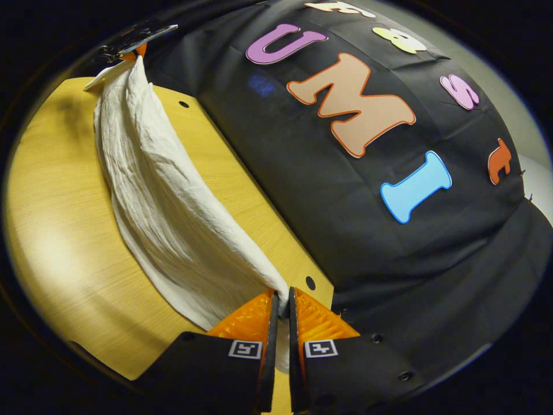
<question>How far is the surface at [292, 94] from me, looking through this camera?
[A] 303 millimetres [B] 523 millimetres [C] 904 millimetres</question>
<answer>B</answer>
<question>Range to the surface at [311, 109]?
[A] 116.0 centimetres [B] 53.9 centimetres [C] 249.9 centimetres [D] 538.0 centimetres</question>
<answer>B</answer>
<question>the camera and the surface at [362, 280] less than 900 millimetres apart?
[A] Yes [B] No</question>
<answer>A</answer>
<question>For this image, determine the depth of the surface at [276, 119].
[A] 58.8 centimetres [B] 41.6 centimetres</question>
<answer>A</answer>
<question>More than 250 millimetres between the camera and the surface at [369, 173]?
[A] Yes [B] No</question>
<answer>A</answer>
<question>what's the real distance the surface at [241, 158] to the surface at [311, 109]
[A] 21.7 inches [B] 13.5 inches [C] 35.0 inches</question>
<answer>B</answer>
